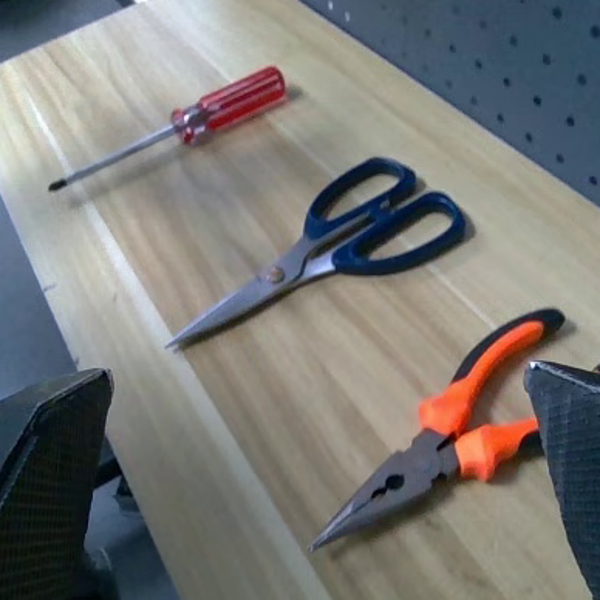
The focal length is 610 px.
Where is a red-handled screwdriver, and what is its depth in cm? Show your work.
Position in the image: (242, 101)
Opposite edges: (53, 191), (283, 79)
Apparent size = √((283 - 53)² + (191 - 79)²) = 256 px
True size ≈ 18.1 cm
Depth = focal length · true size / apparent size = 610 · 18.1 / 256 = 43.1 cm
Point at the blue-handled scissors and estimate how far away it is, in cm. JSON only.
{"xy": [334, 245], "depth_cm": 34.9}
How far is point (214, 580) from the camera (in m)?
0.255
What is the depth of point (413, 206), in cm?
34.6
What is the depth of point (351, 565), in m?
0.246
